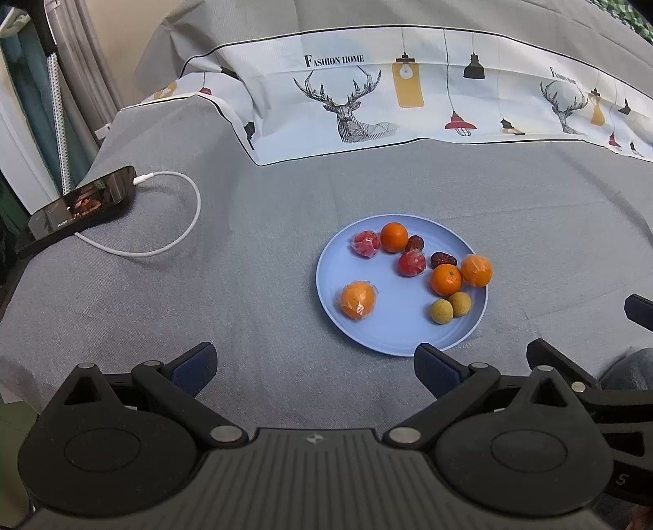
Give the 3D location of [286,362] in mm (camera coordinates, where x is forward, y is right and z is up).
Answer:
(295, -32, -91)

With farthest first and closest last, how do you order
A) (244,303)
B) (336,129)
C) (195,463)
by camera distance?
(336,129) > (244,303) > (195,463)

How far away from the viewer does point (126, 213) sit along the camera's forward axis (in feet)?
0.808

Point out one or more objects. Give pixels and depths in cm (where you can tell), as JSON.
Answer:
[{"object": "wrapped orange", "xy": [358, 300], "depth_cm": 30.3}, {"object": "round light-blue plate", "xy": [392, 338], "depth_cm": 30.1}, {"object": "wrapped red fruit", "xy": [366, 244], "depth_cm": 35.6}, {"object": "white charging cable", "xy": [194, 221]}, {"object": "bare orange", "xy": [394, 237], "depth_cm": 35.5}, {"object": "grey bedspread", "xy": [265, 228], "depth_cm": 41.5}]

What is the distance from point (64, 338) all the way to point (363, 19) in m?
0.707

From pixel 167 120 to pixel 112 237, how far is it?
0.218 meters

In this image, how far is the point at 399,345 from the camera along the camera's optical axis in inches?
11.61

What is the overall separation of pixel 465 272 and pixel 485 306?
1.72 inches

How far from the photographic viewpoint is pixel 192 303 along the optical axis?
0.273m

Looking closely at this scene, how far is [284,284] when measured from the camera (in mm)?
355

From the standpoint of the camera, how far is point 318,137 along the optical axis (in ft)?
1.846

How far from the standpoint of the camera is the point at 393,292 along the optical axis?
337 mm

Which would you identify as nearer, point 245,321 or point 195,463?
point 195,463

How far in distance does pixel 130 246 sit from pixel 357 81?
55.8 centimetres

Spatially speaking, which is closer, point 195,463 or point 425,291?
point 195,463

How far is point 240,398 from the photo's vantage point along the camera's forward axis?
258 millimetres

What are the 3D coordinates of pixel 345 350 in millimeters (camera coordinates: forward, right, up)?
(301, 28, -79)

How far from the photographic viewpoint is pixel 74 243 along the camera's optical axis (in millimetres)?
217
